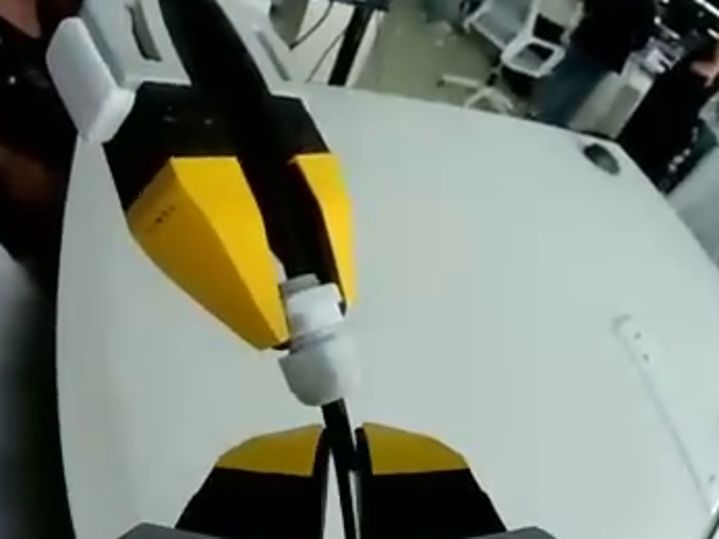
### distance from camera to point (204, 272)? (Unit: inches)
3.7 inches

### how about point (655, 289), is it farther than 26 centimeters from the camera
yep

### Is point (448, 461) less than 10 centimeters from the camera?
yep

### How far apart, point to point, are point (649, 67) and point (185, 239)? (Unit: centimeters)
392.3 centimeters

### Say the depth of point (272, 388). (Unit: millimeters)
289 millimeters

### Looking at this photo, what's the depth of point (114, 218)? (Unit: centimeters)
32.0 centimeters

